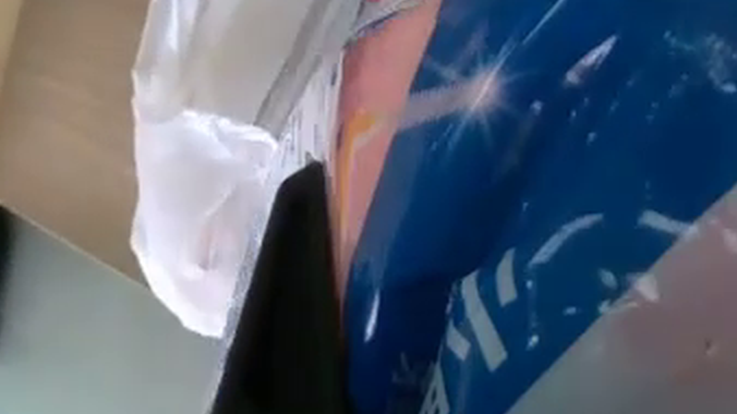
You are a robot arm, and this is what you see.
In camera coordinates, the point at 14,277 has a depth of 175.8 cm.
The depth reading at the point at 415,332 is 8.3 cm.
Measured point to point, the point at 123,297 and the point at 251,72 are 119.9 cm apart.
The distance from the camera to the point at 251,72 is 49.4 cm.
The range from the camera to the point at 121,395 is 151.7 cm.
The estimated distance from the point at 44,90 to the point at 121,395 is 105.1 cm.
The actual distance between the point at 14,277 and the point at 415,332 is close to 192.1 cm.
